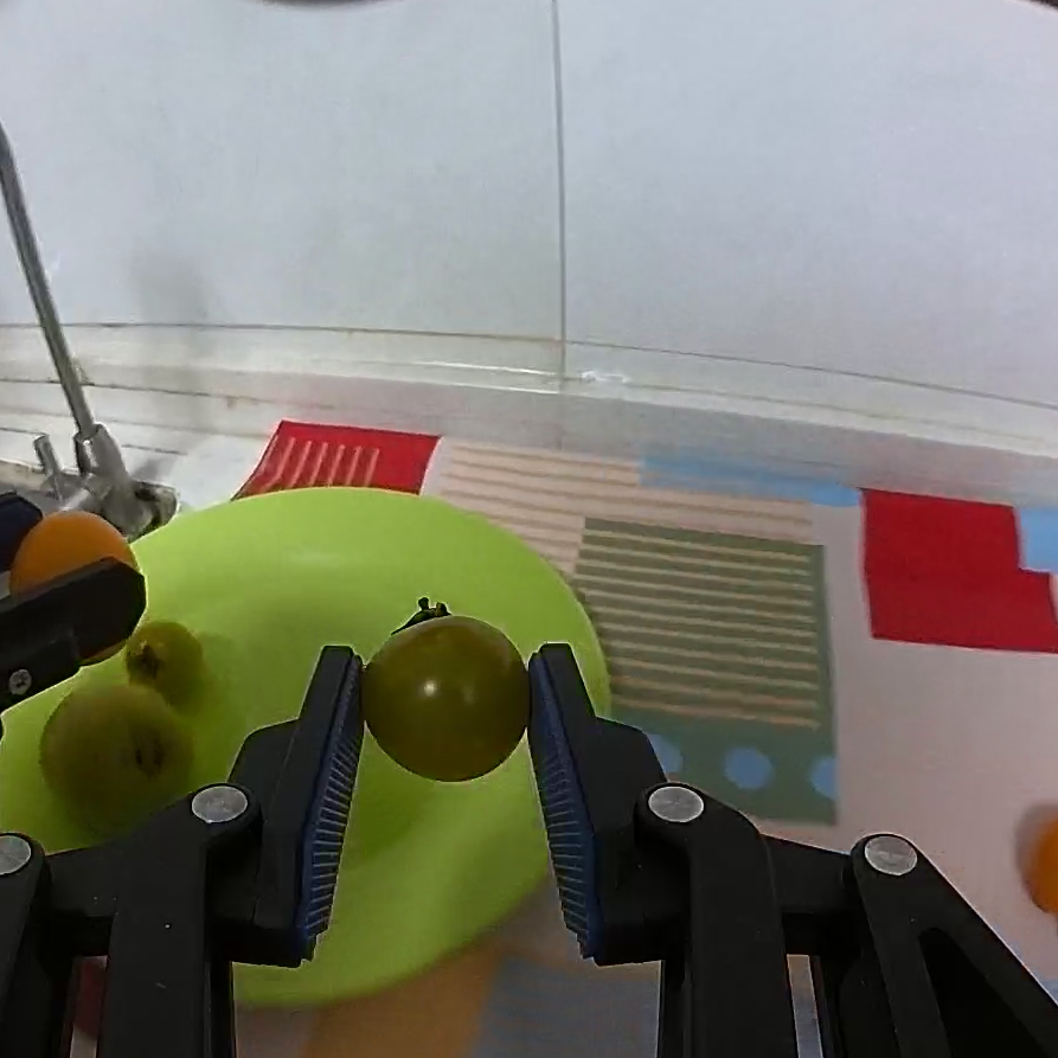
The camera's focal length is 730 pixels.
I'm wondering whether the dark green tomato at pixel [443, 693] is less wide than 0.6 in. Return a boolean.
false
The yellow-green fruit at pixel [114, 748] to the dark green tomato at pixel [443, 693], how far?
I'd say 5.1 in.
Find the depth of the dark green tomato at pixel [443, 693].
About 4.2 in from the camera.
Camera distance of the dark green fruit at pixel [160, 656]?
Somewhere near 9.3 in.
